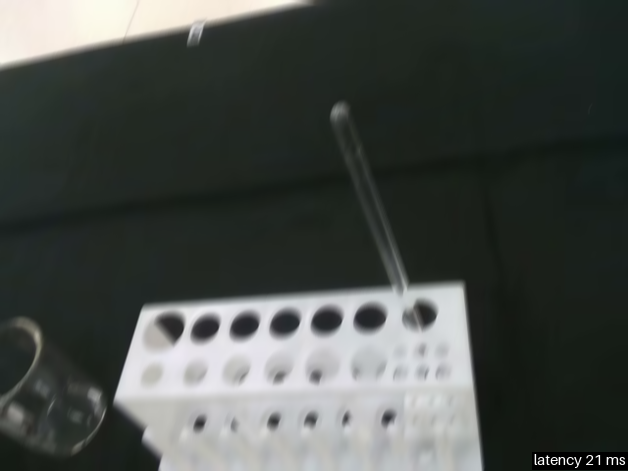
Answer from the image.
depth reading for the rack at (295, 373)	0.371 m
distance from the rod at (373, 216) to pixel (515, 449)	0.199 m
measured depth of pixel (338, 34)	0.754 m
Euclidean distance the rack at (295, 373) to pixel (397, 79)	0.408 m
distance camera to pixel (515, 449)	0.397 m
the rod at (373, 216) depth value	0.315 m
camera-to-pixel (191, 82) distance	0.765 m
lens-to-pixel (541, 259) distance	0.483 m
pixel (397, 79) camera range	0.669 m
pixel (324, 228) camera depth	0.558 m
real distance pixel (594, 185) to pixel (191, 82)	0.491 m
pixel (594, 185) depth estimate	0.516 m
